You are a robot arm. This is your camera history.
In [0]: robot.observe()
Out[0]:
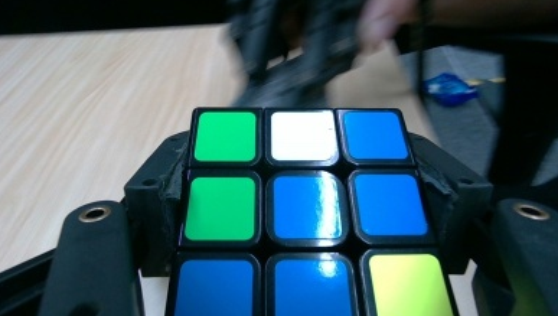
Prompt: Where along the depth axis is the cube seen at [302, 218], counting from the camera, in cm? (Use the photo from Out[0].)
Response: approximately 7.3 cm

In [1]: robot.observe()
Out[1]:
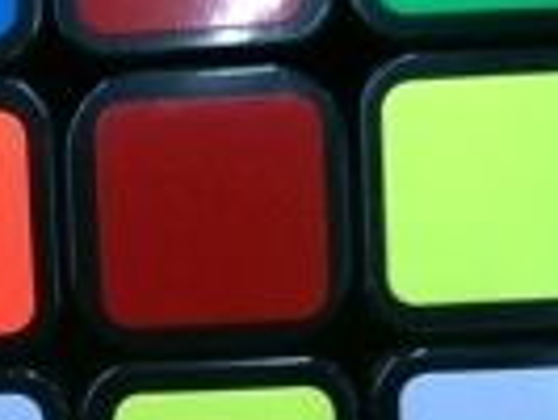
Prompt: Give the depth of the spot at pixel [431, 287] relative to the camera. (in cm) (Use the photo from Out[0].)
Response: approximately 6.5 cm

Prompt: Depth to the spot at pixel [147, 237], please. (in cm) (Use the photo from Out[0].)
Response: approximately 7.4 cm

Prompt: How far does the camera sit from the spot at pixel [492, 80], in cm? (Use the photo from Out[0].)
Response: approximately 143.0 cm

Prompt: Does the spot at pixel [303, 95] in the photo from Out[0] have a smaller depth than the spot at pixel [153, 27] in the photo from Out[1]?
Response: no

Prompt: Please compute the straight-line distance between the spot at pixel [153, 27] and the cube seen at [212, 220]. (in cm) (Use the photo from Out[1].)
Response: approximately 1.5 cm

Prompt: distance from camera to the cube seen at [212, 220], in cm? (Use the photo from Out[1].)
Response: approximately 7.0 cm

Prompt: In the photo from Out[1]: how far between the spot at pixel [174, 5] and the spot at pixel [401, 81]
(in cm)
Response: approximately 1.8 cm

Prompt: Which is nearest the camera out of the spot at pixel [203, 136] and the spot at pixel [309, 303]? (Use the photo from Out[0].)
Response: the spot at pixel [309, 303]

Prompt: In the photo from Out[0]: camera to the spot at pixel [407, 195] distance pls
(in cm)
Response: approximately 7.7 cm

